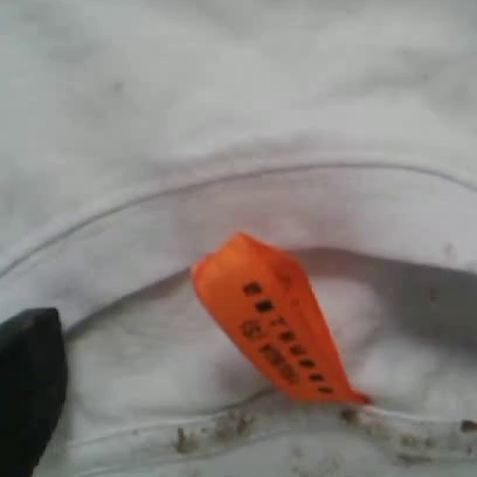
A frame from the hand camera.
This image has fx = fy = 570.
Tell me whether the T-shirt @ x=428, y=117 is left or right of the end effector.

right

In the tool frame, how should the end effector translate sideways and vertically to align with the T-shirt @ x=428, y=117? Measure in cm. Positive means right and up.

2.7, 4.6

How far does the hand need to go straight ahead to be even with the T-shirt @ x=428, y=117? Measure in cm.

1.4

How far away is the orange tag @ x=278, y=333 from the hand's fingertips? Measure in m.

0.026

